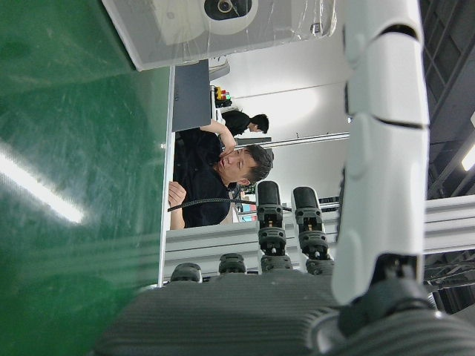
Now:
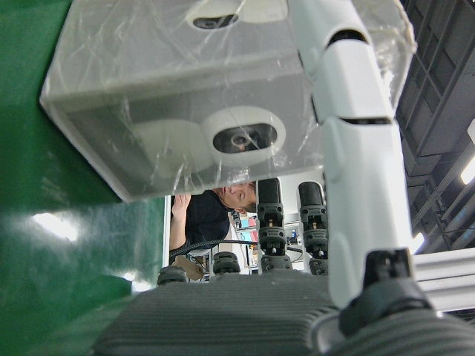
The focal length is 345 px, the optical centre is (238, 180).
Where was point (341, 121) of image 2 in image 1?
moved
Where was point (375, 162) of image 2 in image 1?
moved
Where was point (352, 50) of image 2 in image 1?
moved
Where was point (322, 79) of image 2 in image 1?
moved
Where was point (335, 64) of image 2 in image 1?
moved
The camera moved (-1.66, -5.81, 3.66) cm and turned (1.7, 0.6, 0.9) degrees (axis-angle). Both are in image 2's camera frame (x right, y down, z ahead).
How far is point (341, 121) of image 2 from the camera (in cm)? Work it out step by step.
Same point in image 1: it moved, so can't triangulate
Depth by eye: about 9.6 cm
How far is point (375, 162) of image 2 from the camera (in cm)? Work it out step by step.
Same point in image 1: it moved, so can't triangulate
Depth by eye: about 9.1 cm
